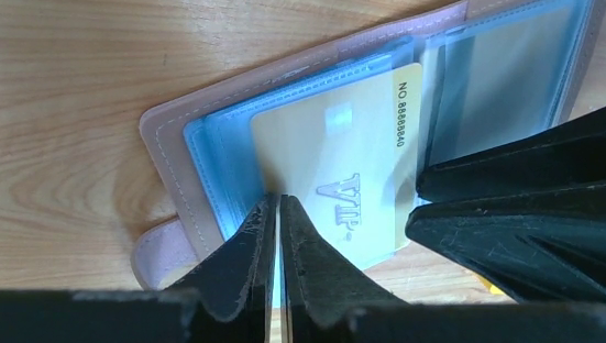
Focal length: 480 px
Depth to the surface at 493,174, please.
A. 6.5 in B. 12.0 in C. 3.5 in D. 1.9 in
A. 6.5 in
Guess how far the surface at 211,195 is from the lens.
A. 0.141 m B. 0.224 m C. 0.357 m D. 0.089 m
A. 0.141 m
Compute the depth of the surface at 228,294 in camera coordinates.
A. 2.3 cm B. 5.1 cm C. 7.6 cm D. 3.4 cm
C. 7.6 cm
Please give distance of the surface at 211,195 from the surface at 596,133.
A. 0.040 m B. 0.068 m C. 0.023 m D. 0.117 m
D. 0.117 m
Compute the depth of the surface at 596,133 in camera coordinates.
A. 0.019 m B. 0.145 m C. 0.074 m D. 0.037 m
B. 0.145 m
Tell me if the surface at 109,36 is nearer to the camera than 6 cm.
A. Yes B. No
B. No
